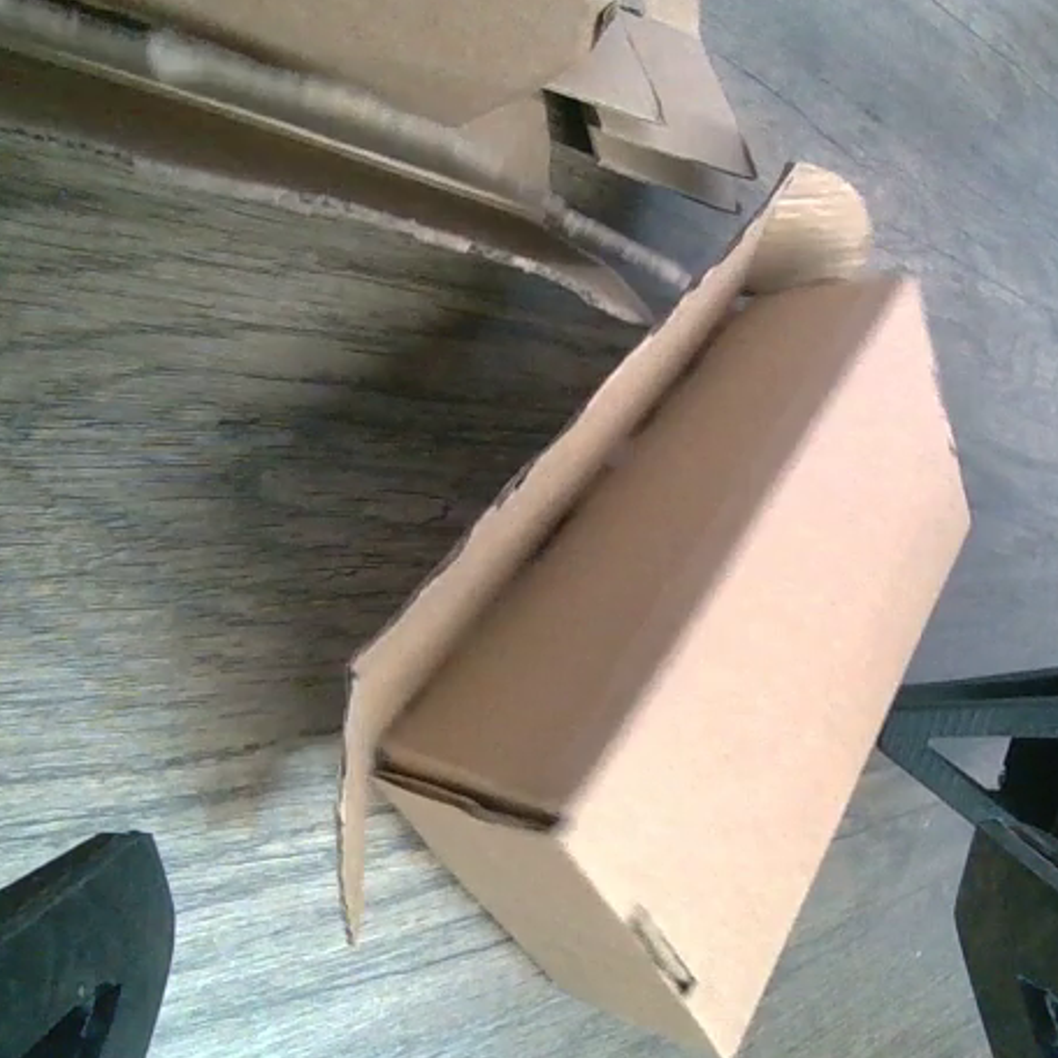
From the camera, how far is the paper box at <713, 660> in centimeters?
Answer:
18.0 cm.
